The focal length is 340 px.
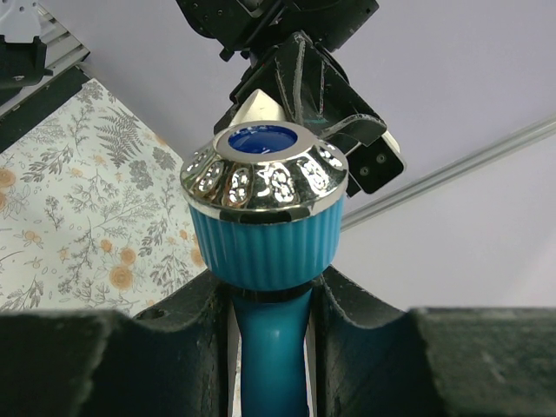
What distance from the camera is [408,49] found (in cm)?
67.1

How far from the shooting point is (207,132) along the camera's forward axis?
2.685 feet

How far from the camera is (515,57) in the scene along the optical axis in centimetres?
67.1

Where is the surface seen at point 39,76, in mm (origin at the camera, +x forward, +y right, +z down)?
(430, -303, -170)

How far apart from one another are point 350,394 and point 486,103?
847 millimetres

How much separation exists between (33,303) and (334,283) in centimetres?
46.4

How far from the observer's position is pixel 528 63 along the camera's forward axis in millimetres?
677

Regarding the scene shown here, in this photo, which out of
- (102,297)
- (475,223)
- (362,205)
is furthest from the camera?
(362,205)

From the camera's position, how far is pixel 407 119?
2.522 feet

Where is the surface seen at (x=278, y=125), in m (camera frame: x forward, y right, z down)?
(0.083, 0.000, -0.021)

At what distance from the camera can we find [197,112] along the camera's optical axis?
785 mm

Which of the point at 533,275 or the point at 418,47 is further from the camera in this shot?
the point at 418,47

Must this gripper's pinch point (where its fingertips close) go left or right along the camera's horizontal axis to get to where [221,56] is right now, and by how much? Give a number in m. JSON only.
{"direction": "left", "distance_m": 0.050}

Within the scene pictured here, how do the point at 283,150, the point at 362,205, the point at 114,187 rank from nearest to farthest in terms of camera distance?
1. the point at 283,150
2. the point at 114,187
3. the point at 362,205

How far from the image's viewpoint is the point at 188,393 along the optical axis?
0.06 m

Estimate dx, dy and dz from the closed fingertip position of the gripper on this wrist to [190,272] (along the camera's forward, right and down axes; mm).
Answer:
(506, -163, 103)

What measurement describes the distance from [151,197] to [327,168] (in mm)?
643

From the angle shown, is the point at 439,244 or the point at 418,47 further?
the point at 439,244

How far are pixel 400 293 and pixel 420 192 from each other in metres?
0.28

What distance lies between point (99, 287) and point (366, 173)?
1.376ft

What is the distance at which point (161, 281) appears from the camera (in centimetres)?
59.3

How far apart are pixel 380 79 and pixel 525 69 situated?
0.946 ft

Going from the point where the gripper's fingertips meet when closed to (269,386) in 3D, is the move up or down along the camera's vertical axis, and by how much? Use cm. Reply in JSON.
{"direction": "down", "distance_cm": 2.9}

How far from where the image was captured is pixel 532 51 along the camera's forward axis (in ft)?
2.17

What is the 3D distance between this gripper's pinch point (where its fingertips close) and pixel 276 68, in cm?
11.7

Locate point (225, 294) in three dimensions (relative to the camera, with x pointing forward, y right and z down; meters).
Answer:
(0.097, -0.015, 0.024)

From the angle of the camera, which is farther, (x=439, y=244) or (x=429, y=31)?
(x=439, y=244)
